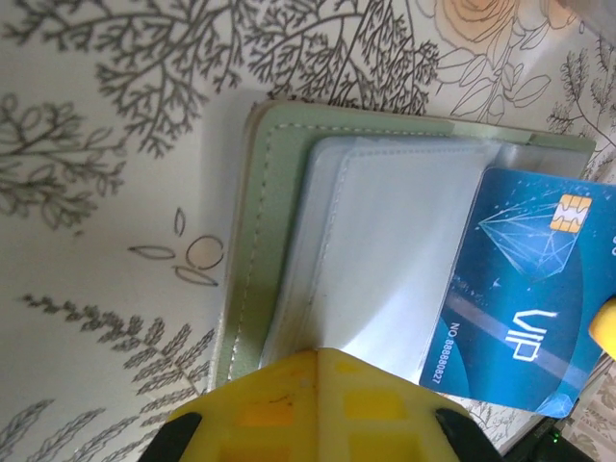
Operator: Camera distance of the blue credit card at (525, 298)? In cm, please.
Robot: I'd say 11.8 centimetres.
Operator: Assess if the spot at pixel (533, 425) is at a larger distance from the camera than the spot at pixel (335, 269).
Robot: yes
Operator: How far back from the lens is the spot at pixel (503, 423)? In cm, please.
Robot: It's 30.3 centimetres away.
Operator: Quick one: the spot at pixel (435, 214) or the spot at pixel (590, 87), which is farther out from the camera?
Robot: The more distant is the spot at pixel (590, 87).
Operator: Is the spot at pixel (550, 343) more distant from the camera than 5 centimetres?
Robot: yes
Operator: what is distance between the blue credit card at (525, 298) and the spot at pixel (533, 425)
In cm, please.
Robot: The distance is about 38.2 centimetres.
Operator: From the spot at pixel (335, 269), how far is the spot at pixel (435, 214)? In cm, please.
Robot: I'd say 3.6 centimetres.
